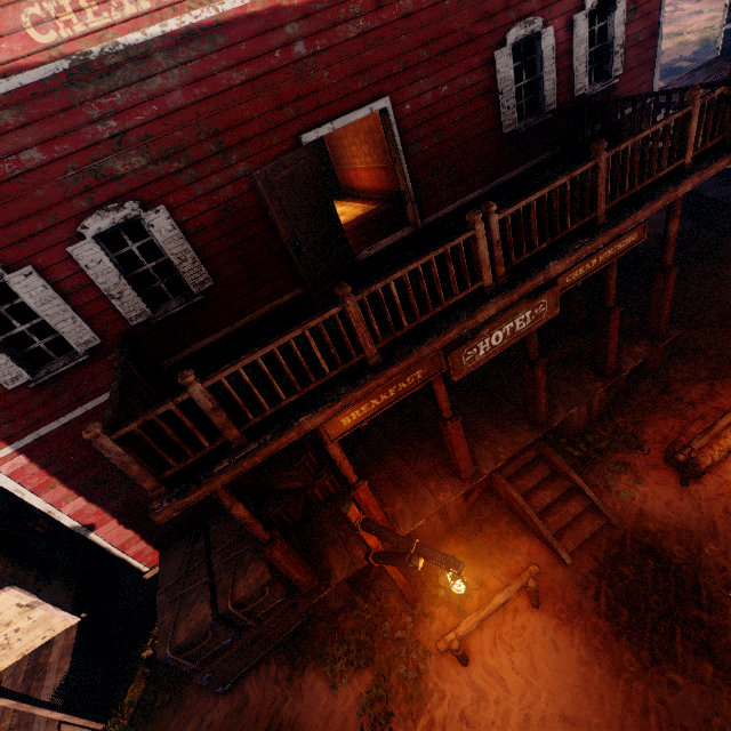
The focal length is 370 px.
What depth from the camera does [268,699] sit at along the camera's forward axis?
6.47 metres

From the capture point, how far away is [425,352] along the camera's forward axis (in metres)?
4.78

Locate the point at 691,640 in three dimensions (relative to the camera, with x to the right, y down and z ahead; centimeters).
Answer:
(472, 397, 529)

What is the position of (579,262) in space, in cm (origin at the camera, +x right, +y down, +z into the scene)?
(320, -154, 546)

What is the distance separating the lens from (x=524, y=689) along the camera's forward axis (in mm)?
5465

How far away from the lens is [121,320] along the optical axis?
236 inches

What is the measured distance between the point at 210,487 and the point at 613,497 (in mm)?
7283

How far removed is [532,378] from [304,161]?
5.57 metres

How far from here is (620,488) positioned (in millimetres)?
7145

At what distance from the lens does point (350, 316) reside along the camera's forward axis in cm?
422

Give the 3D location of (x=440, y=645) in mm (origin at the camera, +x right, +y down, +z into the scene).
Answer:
(1121, 4202, 5477)

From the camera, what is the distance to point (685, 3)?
109 ft

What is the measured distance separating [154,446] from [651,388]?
33.1 ft

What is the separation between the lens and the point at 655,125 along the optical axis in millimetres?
5113

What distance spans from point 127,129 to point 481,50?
620cm

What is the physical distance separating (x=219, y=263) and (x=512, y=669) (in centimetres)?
808

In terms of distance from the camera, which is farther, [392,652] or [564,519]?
[564,519]

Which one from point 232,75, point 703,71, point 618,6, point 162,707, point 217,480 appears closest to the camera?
point 217,480

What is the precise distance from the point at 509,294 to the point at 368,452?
203 inches

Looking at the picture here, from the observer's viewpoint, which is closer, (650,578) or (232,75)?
(232,75)

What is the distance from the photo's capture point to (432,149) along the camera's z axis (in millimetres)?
7082

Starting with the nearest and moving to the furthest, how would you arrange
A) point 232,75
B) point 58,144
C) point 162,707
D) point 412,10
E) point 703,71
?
point 58,144
point 232,75
point 412,10
point 162,707
point 703,71

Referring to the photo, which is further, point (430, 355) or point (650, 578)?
point (650, 578)
